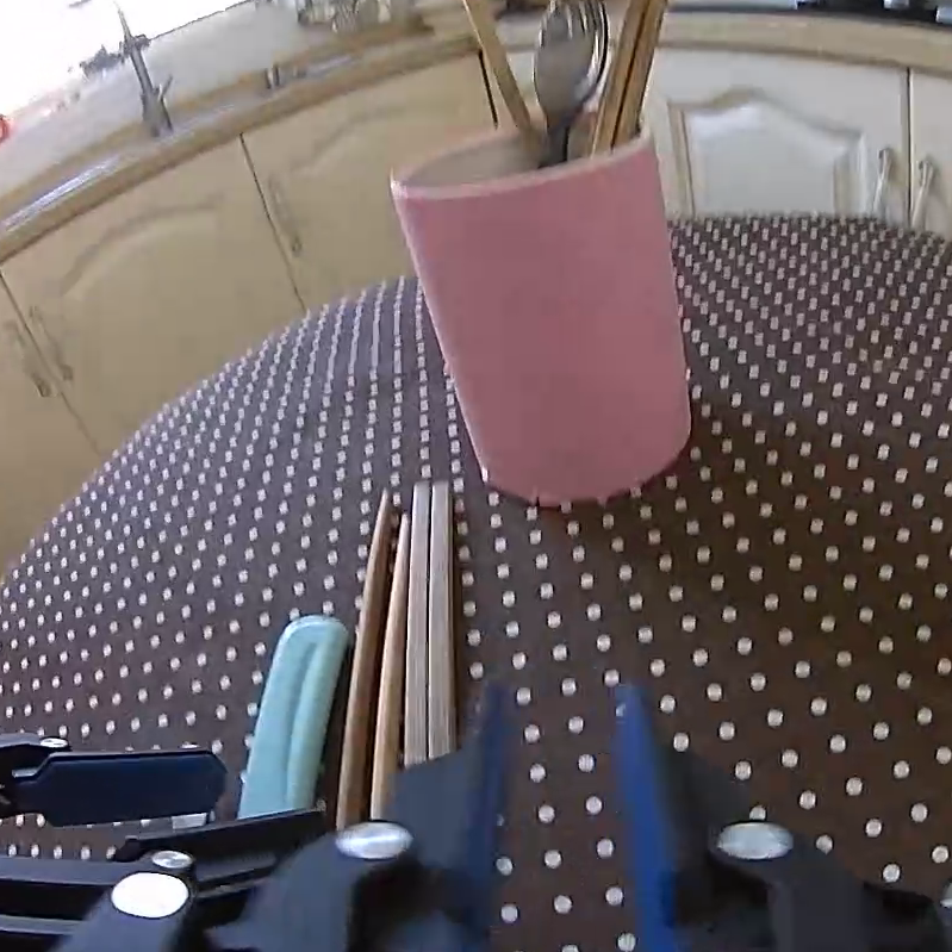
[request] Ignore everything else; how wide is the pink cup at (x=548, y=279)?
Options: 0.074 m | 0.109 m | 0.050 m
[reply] 0.074 m
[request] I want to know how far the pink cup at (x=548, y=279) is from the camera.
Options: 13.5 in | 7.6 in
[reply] 7.6 in
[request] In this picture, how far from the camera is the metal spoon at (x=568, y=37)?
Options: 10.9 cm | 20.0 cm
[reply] 20.0 cm
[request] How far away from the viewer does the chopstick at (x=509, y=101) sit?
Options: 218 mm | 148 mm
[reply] 218 mm
